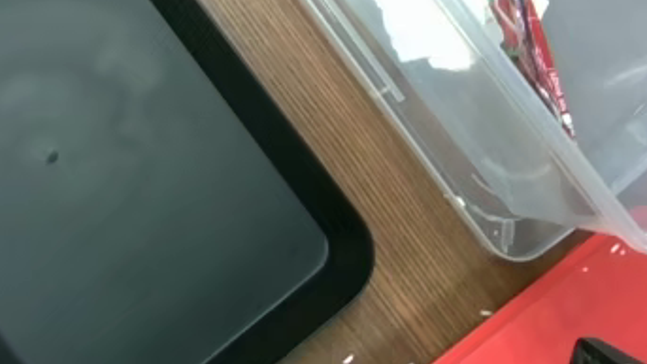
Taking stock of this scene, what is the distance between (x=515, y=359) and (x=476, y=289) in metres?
0.042

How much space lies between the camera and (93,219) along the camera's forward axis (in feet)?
0.932

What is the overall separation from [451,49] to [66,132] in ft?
0.593

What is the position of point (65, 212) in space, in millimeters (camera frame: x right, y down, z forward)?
(-122, 14, 281)

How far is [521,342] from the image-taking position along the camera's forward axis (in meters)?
0.337

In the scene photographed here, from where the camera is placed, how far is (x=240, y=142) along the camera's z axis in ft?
0.997

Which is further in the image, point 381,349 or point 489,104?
point 381,349

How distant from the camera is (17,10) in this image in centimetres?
27.9

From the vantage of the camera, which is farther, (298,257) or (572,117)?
(572,117)

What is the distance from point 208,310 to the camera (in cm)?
29.7

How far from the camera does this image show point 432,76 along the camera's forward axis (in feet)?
1.002

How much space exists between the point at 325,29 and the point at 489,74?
0.109 meters

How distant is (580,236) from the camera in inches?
13.80

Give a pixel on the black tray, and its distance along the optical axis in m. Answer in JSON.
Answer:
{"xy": [27, 136], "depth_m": 0.278}

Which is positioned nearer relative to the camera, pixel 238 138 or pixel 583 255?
pixel 238 138

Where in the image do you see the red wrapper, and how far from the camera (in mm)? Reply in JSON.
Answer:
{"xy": [521, 21], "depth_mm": 280}

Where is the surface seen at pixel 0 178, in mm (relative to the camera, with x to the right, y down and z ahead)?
(-151, -2, 274)

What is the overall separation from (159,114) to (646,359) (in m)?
0.296

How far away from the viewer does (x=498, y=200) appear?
13.25 inches
